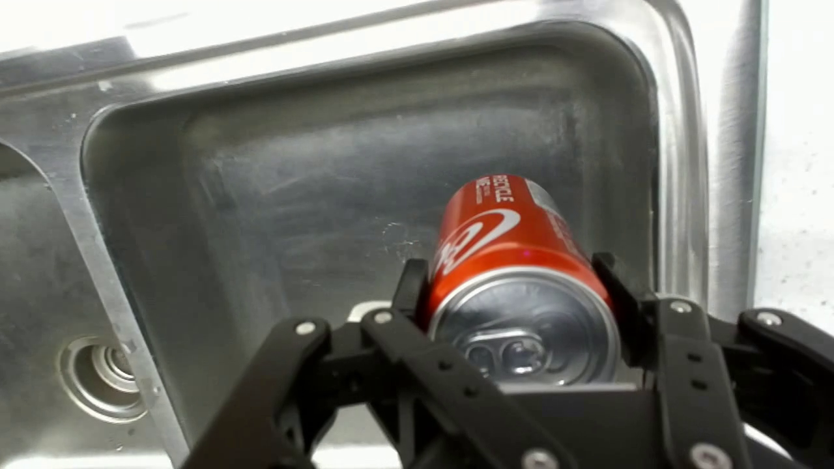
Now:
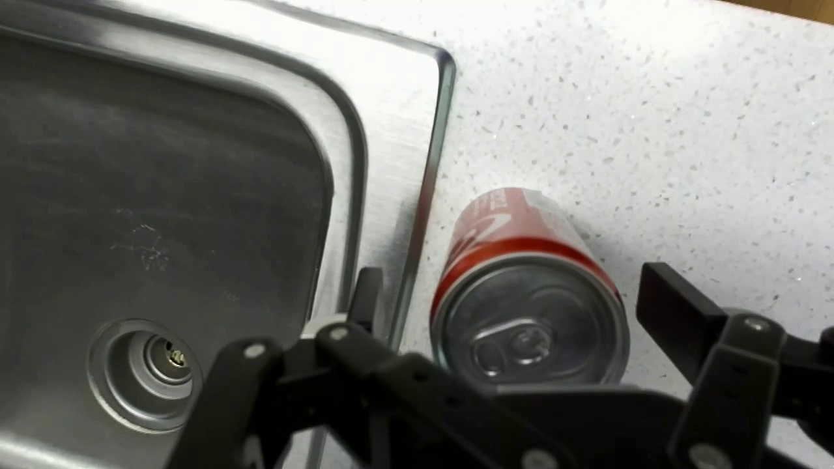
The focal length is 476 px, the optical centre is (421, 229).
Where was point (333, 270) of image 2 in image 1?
[677, 161]
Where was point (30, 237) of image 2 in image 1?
[295, 273]
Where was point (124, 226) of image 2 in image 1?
[373, 231]
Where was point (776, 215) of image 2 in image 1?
out of view
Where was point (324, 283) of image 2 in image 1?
[669, 177]
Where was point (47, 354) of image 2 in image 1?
hidden
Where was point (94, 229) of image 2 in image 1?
[348, 244]
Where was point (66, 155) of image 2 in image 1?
[305, 189]
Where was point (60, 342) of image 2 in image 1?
hidden
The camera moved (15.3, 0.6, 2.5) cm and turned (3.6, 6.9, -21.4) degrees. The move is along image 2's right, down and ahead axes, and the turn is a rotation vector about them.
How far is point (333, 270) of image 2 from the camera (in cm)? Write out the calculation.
Match in image 1: (677, 161)
Lens distortion: small
Without the rotation = (677, 161) rotated by (-3.6, -6.9, 21.4) degrees = (609, 276)
Disparity in x = 609 - 333 = 276 px
Pixels from centre = 609 - 421 = 188 px
Depth = (focal length * move right - pixels from centre * move ahead) / disparity = (476 * 15.3 - 188 * 2.5) / 276 = (7282.8 - 470) / 276 = 6812.8 / 276 = 24.7 cm
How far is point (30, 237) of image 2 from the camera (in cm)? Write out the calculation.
Match in image 1: (295, 273)
Lens distortion: small
Without the rotation = (295, 273) rotated by (-3.6, -6.9, 21.4) degrees = (218, 243)
Disparity in x = 218 - 30 = 188 px
Pixels from centre = 218 - 421 = -203 px
Depth = (focal length * move right - pixels from centre * move ahead) / disparity = (476 * 15.3 - (-203) * 2.5) / 188 = (7282.8 - (-507.5)) / 188 = 7790.3 / 188 = 41.4 cm
